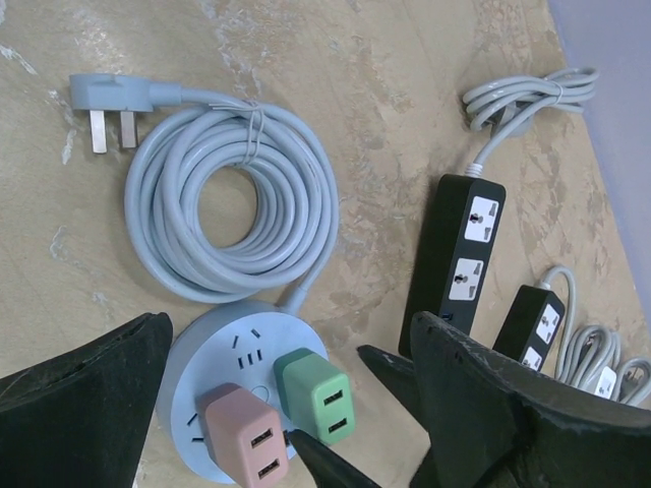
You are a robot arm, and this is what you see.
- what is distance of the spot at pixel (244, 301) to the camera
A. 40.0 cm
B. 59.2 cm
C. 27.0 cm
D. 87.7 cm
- C.
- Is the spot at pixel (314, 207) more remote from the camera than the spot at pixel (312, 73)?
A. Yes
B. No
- B.
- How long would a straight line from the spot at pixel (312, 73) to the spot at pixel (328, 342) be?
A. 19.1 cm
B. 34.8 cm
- A.
